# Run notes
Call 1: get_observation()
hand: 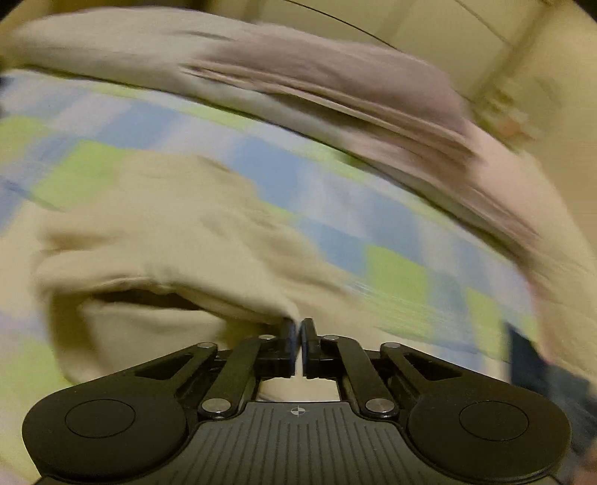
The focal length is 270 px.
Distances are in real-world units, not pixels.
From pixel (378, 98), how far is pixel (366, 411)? about 0.669 metres
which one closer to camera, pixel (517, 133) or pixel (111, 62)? pixel (111, 62)
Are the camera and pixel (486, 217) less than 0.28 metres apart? nope
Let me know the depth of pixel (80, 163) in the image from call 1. about 0.348 metres
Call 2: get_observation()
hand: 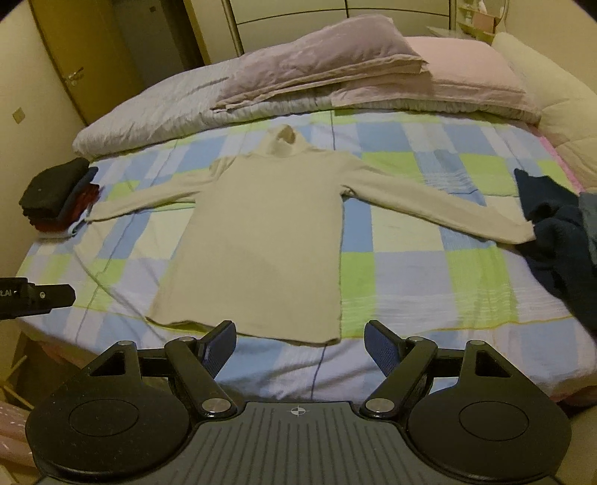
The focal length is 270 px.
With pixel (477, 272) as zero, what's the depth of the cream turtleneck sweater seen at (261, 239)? about 0.131 metres
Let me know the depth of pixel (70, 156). about 1.646 metres
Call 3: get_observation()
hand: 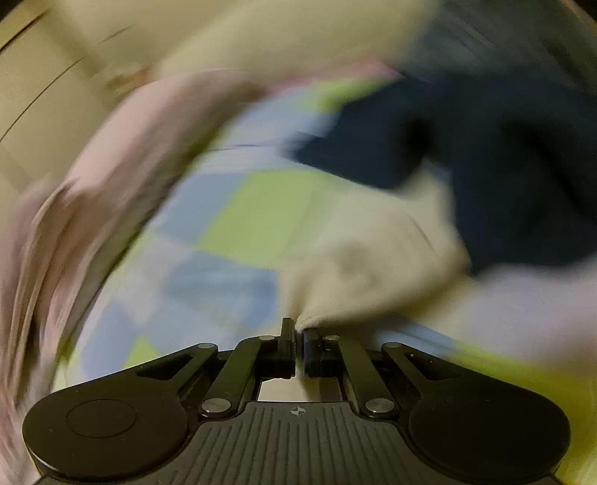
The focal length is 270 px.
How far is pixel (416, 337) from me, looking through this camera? about 0.144 metres
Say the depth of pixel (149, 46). about 0.883 metres
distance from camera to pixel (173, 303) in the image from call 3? about 0.302 metres
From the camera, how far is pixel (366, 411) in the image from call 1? about 0.057 metres
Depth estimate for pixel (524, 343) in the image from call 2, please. about 0.354 metres
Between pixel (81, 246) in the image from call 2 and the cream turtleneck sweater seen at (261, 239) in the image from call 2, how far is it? about 0.615 metres
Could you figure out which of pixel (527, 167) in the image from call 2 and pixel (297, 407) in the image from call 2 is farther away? pixel (527, 167) in the image from call 2
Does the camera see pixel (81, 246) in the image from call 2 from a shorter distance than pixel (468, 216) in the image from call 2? nope
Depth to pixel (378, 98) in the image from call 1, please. about 0.555 metres
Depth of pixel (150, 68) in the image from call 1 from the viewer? about 0.496 metres
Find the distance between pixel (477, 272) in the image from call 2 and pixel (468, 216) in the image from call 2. about 0.147 metres
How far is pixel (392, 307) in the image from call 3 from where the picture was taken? about 0.155 metres
